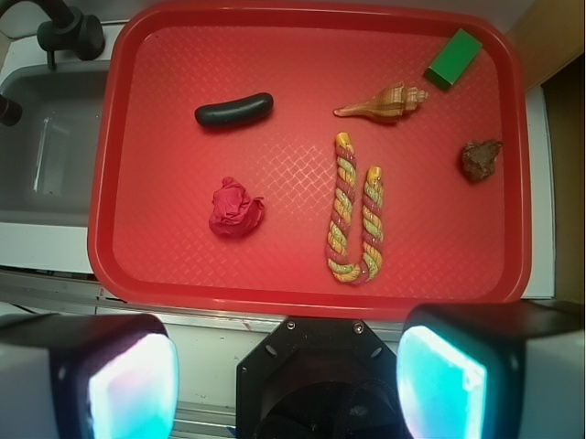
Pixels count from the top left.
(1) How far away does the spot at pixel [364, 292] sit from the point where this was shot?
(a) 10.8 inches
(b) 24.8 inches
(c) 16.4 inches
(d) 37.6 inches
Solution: (a) 10.8 inches
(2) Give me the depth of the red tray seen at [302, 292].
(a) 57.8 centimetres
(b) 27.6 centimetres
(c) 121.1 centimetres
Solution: (b) 27.6 centimetres
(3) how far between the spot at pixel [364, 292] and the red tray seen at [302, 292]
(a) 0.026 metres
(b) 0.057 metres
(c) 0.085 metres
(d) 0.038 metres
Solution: (b) 0.057 metres
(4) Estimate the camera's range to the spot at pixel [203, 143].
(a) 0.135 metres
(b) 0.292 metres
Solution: (b) 0.292 metres
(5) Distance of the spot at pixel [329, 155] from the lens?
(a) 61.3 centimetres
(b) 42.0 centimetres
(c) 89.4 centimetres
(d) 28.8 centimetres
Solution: (d) 28.8 centimetres
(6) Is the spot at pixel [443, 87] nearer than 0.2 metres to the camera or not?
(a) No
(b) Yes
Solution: (a) No
